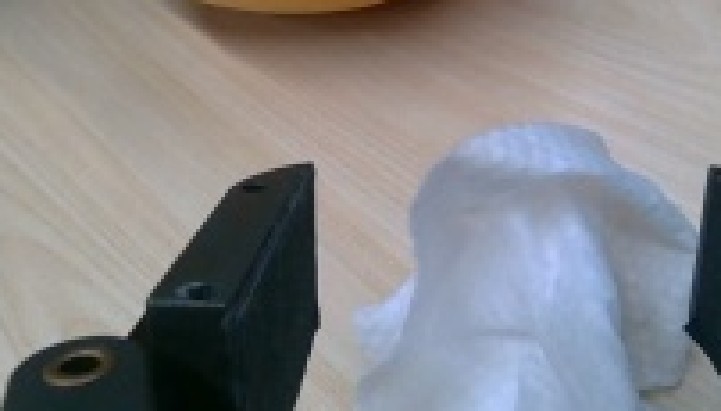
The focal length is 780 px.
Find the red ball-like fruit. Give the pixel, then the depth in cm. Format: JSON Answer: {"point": null, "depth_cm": null}
Could you estimate how far the wipe seen at [547, 341] is from the camera? Report lengths in cm. Format: JSON Answer: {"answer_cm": 12.6}
I'd like the distance from the camera to the point at [330, 298]. Report lengths in cm. Format: JSON Answer: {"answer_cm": 18.5}
Please tell me the depth of the point at [205, 384] as seen from the camera. Report lengths in cm. Format: JSON Answer: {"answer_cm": 7.4}
